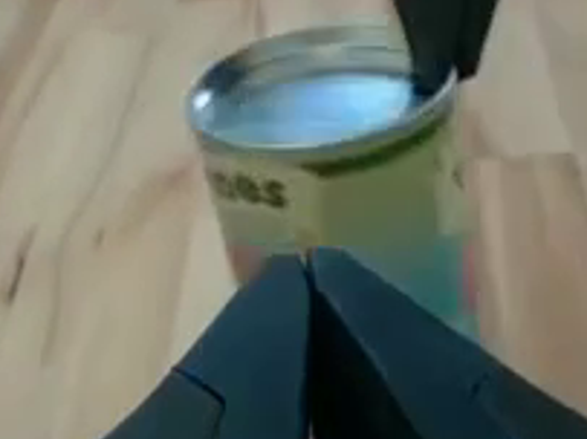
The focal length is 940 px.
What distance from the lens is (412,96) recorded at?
0.223m

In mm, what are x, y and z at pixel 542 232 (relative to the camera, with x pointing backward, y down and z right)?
(-409, 5, 104)

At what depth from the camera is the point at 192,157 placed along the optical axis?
0.480 m

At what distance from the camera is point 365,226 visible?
21.4 centimetres

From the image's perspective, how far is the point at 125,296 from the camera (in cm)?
41.3

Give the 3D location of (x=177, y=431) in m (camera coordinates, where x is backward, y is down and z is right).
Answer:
(-0.065, 0.014, -0.008)

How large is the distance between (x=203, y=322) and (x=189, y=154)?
117 millimetres

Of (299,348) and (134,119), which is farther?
(134,119)

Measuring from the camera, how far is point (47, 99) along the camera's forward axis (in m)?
0.539

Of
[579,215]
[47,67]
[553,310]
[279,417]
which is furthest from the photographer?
[47,67]

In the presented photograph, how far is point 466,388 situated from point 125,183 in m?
0.410

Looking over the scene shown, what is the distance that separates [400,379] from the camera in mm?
75

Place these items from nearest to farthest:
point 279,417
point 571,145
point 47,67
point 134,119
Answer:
point 279,417
point 571,145
point 134,119
point 47,67

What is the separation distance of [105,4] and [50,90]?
10.0 cm

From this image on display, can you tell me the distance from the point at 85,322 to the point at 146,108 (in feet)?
0.511

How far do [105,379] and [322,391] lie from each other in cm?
30.1

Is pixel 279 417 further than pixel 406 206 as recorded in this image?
No

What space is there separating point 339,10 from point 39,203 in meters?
0.223

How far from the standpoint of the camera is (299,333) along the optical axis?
0.273ft

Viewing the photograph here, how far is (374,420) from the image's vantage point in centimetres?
7.8

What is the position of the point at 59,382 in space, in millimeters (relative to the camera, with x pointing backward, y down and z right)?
(-381, 66, -96)

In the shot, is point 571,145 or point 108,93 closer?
point 571,145

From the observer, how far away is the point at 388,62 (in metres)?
0.235
